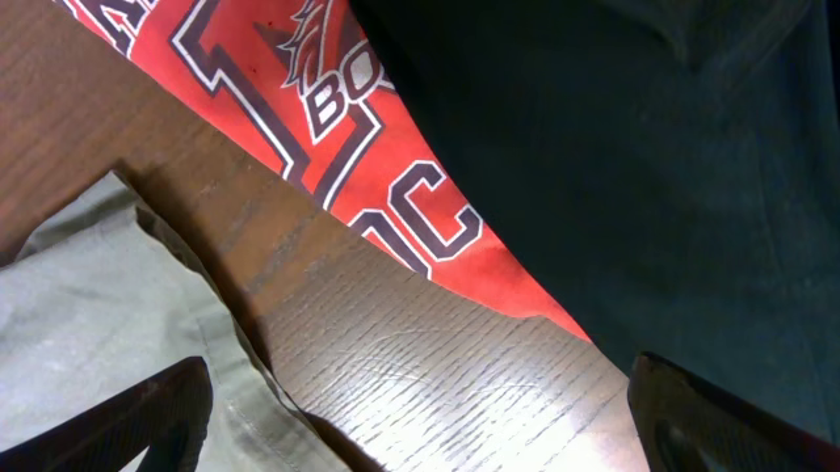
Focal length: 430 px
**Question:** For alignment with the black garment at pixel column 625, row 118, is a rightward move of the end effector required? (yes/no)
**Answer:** Yes

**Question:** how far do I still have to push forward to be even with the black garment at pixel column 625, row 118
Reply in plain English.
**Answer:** Along the tool axis, the black garment at pixel column 625, row 118 sits beyond the tool tip by 13.4 cm.

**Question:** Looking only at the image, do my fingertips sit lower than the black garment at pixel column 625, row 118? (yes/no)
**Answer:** Yes.

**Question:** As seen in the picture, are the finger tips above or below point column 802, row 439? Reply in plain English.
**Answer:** The finger tips appear above point column 802, row 439 in the picture.

